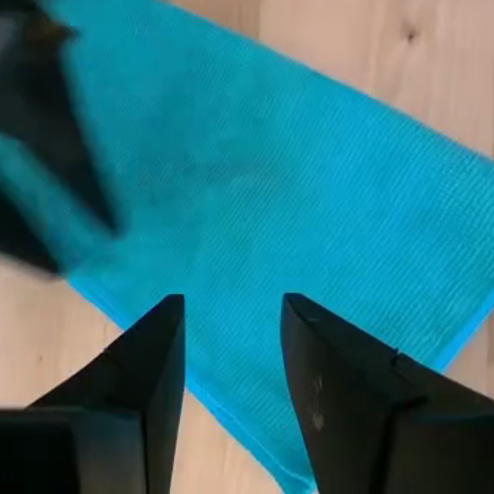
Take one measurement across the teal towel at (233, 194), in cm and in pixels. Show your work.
Real span ≈ 14.8 cm
Edges: (114, 319), (340, 84)
Span in the image = √((340 − 114)² + (319 − 84)²) = 326 px
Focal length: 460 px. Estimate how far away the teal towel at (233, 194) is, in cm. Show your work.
Distance = focal length × real span ÷ span in the image = 460 × 14.8 ÷ 326 = 20.9 cm
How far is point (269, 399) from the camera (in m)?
0.190
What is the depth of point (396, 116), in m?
0.187
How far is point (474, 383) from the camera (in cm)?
16.5
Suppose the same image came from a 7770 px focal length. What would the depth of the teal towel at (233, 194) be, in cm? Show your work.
Distance = focal length × real span ÷ span in the image = 7770 × 14.8 ÷ 326 = 352.7 cm
